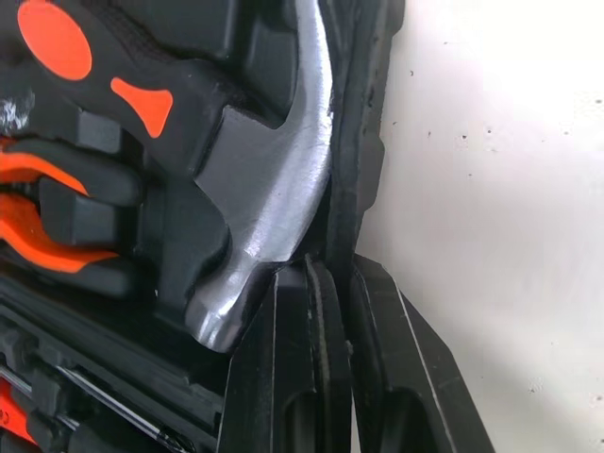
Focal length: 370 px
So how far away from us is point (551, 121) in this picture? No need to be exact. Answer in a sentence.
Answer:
The estimated depth of point (551, 121) from the camera is 3 in.
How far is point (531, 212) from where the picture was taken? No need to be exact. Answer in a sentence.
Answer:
Point (531, 212) lies at roughly 4 in from the camera.
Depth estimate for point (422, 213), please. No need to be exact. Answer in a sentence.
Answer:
Point (422, 213) is at a depth of 4 in.
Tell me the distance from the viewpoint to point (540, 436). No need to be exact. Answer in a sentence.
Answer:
Seen from the camera, point (540, 436) lies at a depth of 4 in.
